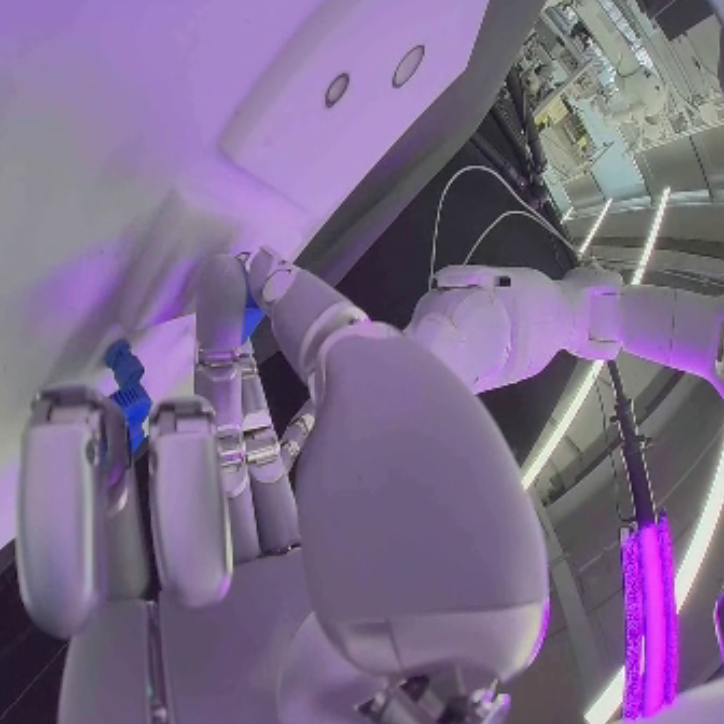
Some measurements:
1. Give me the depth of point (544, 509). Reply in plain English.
Point (544, 509) sits about 100.1 inches away.
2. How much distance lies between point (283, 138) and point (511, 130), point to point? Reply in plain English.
Roughly 29.2 inches.
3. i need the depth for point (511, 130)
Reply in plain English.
Its depth is about 23.2 inches.
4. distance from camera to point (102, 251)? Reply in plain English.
Roughly 2.5 inches from the viewpoint.
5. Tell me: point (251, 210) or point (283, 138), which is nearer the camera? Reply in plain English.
Point (283, 138), I think.
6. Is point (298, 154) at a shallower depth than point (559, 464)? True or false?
true
